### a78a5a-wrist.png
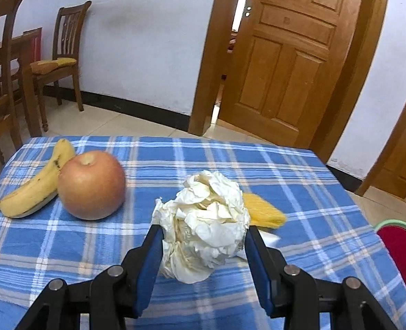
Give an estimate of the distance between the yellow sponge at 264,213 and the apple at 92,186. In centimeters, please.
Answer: 16.4 cm
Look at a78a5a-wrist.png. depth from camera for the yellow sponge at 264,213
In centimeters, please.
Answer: 20.1 cm
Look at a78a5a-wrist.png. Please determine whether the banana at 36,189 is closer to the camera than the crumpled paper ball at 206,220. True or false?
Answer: False
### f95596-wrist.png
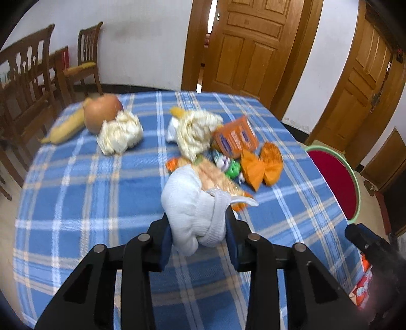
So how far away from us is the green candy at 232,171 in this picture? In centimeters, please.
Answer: 19.4 cm
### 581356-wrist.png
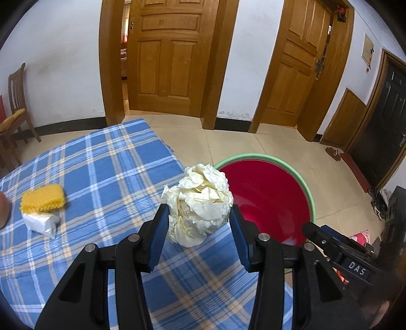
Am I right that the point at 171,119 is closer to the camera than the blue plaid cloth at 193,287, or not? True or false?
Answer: False
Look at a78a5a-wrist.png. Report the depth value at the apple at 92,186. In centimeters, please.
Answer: 16.5 cm
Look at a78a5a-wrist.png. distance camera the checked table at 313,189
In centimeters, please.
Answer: 31.1 cm
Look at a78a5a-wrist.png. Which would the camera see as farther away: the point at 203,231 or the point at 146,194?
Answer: The point at 146,194
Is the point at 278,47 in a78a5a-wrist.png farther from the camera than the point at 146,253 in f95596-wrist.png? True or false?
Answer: True
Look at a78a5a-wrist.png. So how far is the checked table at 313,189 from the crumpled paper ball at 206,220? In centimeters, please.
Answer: 27.2 cm
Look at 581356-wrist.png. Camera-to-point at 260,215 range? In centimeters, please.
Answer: 41.2 cm
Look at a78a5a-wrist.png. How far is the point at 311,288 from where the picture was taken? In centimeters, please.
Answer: 6.0 cm
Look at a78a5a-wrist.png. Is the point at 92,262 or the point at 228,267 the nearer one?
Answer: The point at 92,262
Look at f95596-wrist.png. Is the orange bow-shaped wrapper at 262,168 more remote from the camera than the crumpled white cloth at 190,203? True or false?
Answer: True
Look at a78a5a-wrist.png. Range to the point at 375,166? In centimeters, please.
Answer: 113.4 cm
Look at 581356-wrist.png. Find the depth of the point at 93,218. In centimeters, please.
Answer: 16.6 cm
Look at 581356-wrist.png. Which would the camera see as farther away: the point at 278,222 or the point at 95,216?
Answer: The point at 278,222
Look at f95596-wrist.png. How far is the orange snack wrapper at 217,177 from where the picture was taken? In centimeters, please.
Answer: 18.4 cm
